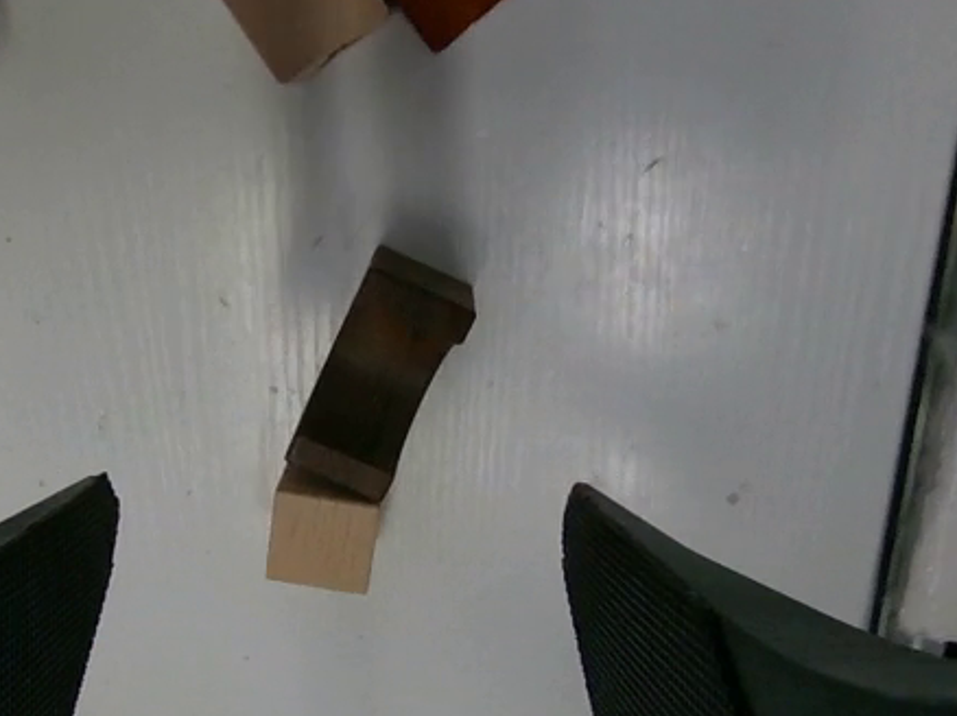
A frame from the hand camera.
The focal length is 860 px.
If the robot picked up the light tan block near 324,531, which way would it have to carry it in the image to reach the dark brown wood block near 411,313, down or up? -> Up.
Is the width of the dark brown wood block near 411,313 shorter than 0.6 inches? -> No.
I'm curious, is the light tan block near 324,531 narrower than 0.56 inches? -> No.
Camera stays still; the light tan block near 324,531 moves. Right or left to be horizontally centred? -> Right.
